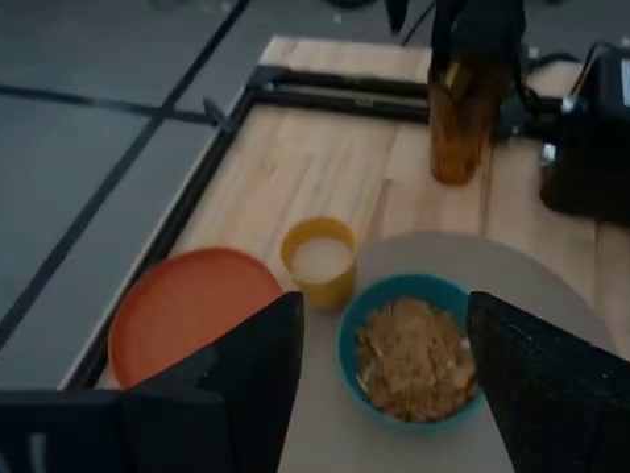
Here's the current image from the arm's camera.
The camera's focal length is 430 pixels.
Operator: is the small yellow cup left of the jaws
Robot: yes
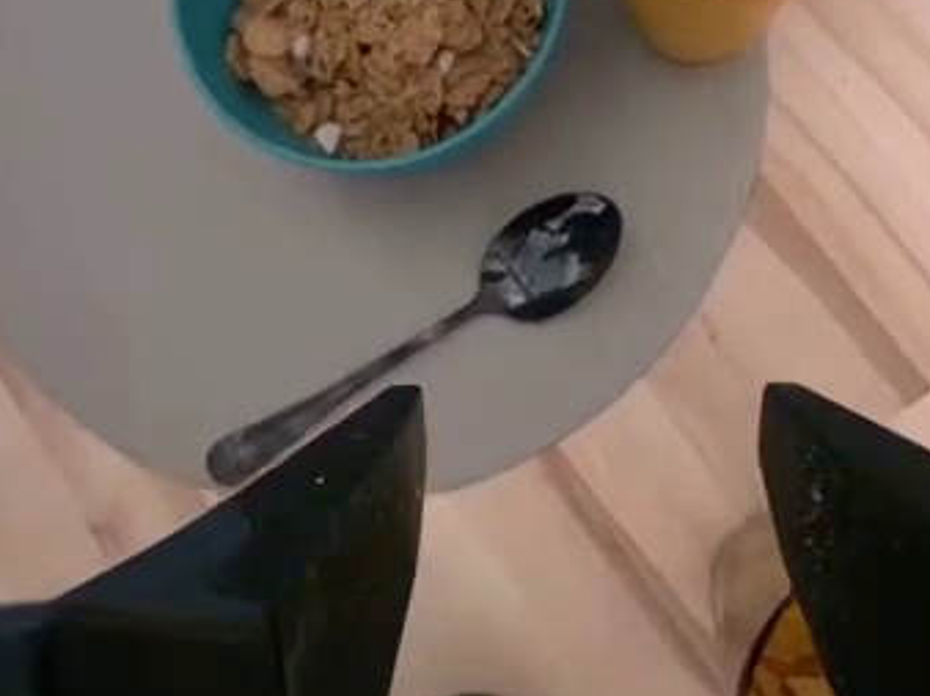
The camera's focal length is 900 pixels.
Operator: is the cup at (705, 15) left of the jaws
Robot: no
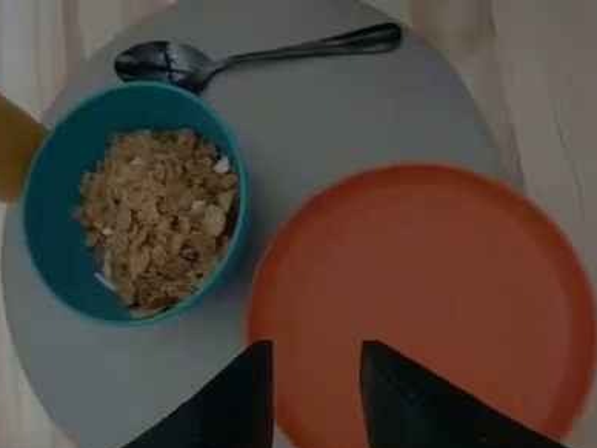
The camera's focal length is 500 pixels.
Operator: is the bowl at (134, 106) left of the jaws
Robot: yes
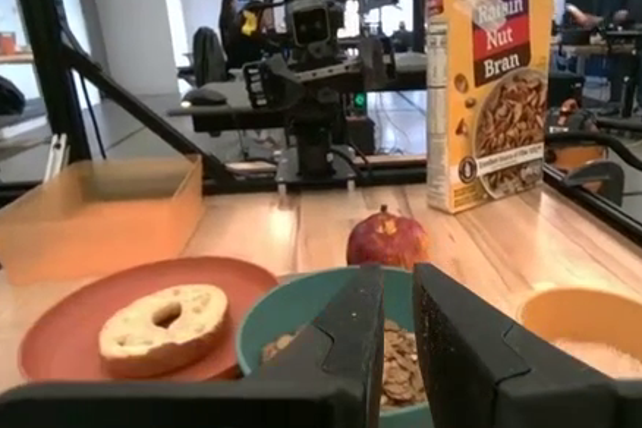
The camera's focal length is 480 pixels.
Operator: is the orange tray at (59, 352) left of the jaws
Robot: yes
